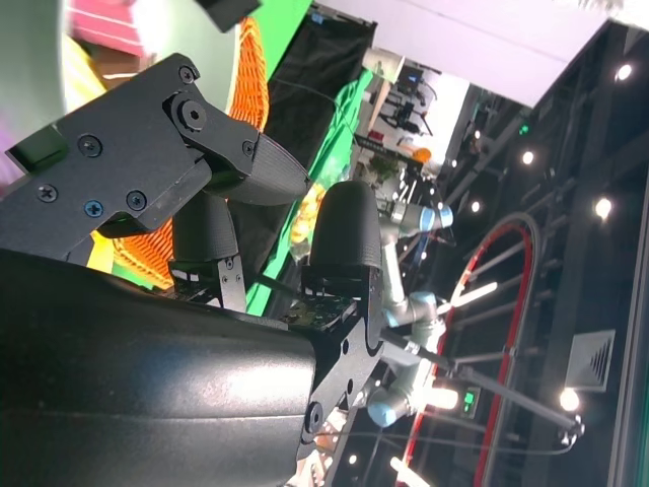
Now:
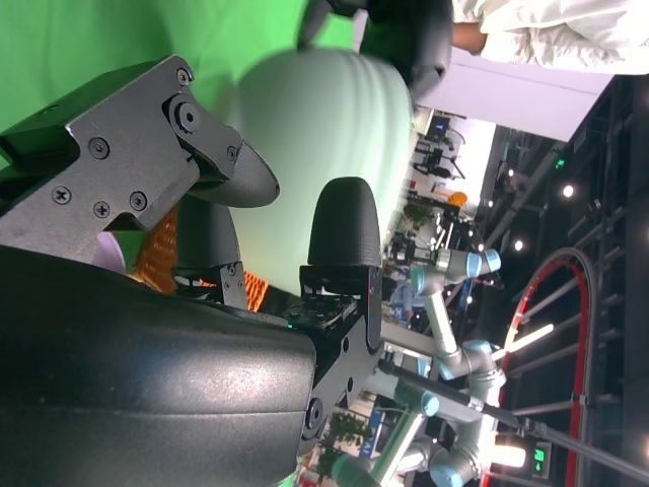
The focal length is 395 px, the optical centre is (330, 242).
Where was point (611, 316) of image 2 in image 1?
[549, 278]
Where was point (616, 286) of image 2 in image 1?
[556, 252]
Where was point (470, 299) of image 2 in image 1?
[424, 255]
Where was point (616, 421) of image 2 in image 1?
[537, 371]
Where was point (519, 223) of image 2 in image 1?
[479, 185]
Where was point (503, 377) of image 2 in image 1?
[443, 327]
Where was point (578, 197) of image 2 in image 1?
[536, 164]
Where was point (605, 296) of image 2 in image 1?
[546, 260]
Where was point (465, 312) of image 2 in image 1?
[418, 267]
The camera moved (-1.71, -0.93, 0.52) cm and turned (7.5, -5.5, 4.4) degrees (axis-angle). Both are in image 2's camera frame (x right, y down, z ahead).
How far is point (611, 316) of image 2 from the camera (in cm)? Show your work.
Match in image 1: (549, 278)
Lens distortion: small
Without the rotation = (549, 278) rotated by (-7.5, 5.5, -4.4) degrees = (611, 315)
Parallax in y = 315 - 316 = -1 px, too small to triangulate
Estimated depth ≈ 385.8 cm
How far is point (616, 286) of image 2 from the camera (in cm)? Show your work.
Match in image 1: (556, 252)
Lens distortion: small
Without the rotation = (556, 252) rotated by (-7.5, 5.5, -4.4) degrees = (614, 286)
Parallax in x = 614 - 616 = -2 px, too small to triangulate
Estimated depth ≈ 394.2 cm
